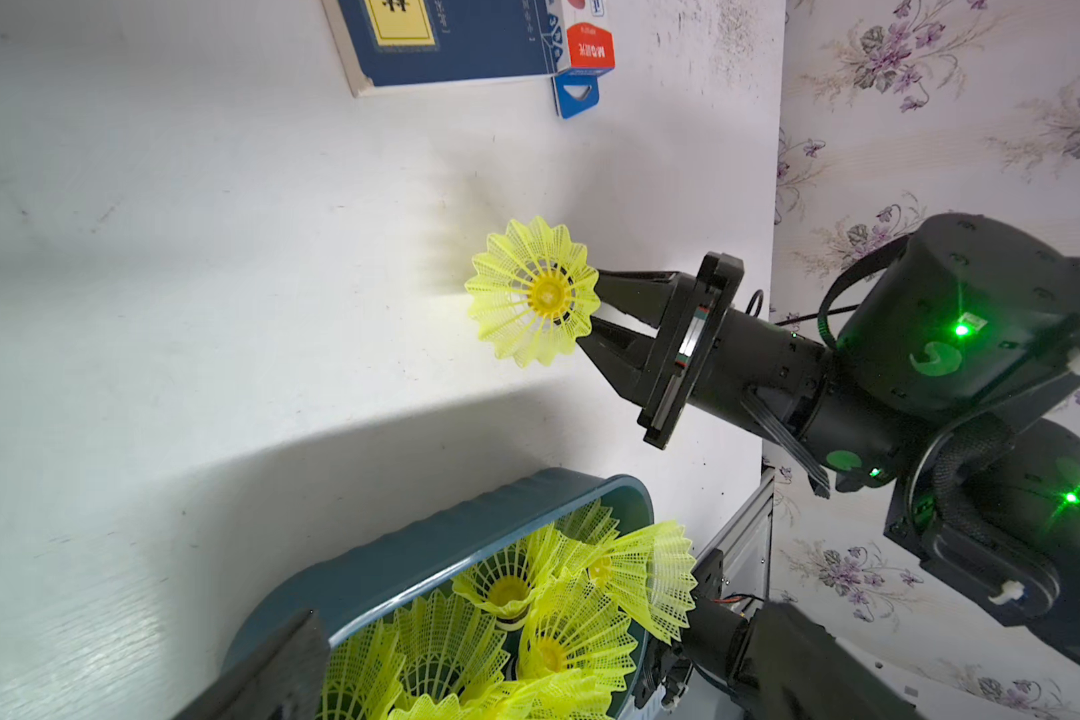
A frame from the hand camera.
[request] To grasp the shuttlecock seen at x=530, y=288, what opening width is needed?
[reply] 6.2 cm
